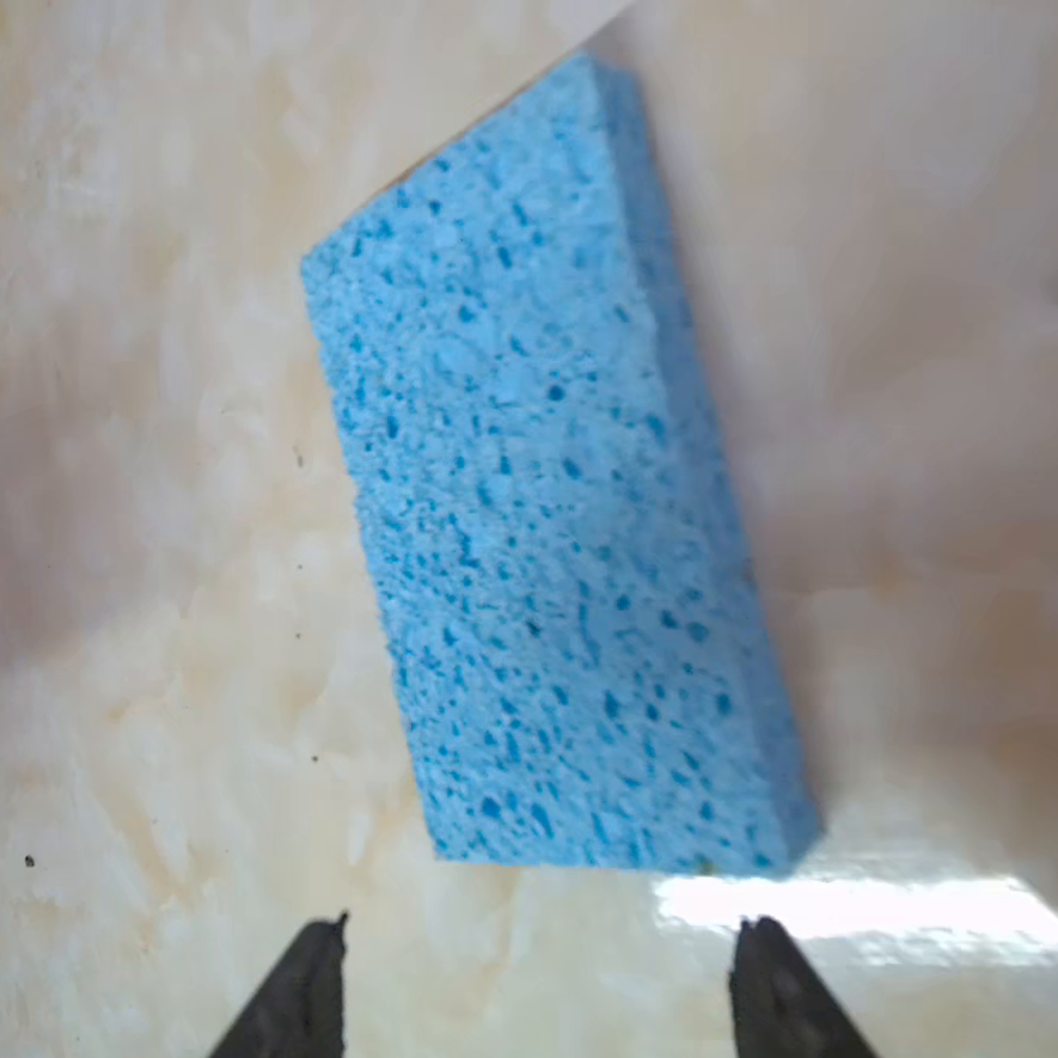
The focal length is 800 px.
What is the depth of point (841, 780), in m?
0.12
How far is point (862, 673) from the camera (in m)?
0.12
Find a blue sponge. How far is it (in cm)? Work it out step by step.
Position in the image: (592, 696)
Endpoints: (454, 142), (634, 867)
Span in pixels = sqrt((634 - 454)^2 + (867 - 142)^2) = 747 px
True span ≈ 12.0 cm
Depth = focal length * true span / span in pixels = 800 * 12.0 / 747 = 12.9 cm
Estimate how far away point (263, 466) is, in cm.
20.6
